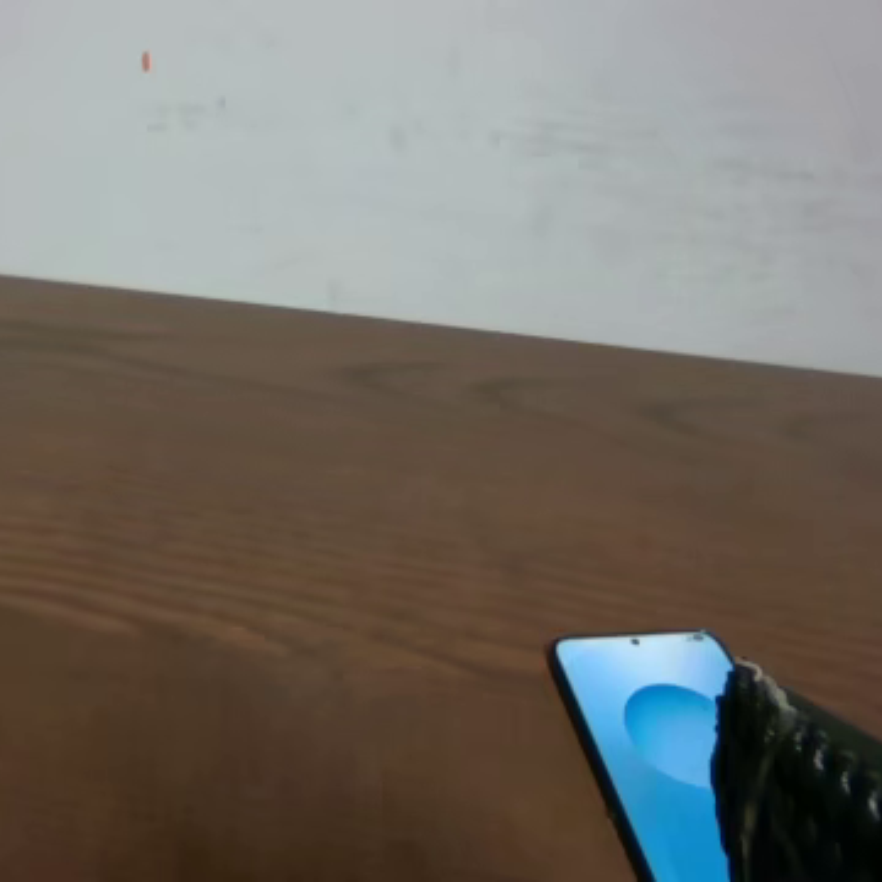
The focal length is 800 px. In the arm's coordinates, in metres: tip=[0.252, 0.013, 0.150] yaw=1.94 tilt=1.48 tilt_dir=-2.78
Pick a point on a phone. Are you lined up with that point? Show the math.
Phone: at (640, 682)
Where the gripper would land if it went straight down: below the image
Offset right in the image ≈ 0.125 m
Offset up in the image ≈ 0.151 m
Image right, in the arm's axes = (cos(yaw), sin(yaw)) = (cos(1.94), sin(1.94)) = (-0.361, 0.933)
Image up, in the arm's axes = (-sin(yaw), cos(yaw)) = (-0.933, -0.361)
Move = offset right × image right + offset up × image up = 0.125 × (-0.361, 0.933) + 0.151 × (-0.933, -0.361) = (-0.186, 0.062) m
New position = tip + move = (0.252, 0.013) + (-0.186, 0.062) = (0.066, 0.075) m
Distance to move = √((-0.186)² + 0.062²) = 0.196 m
Lined up (within 0.02 m)? 0.196 ≥ 0.02, so no
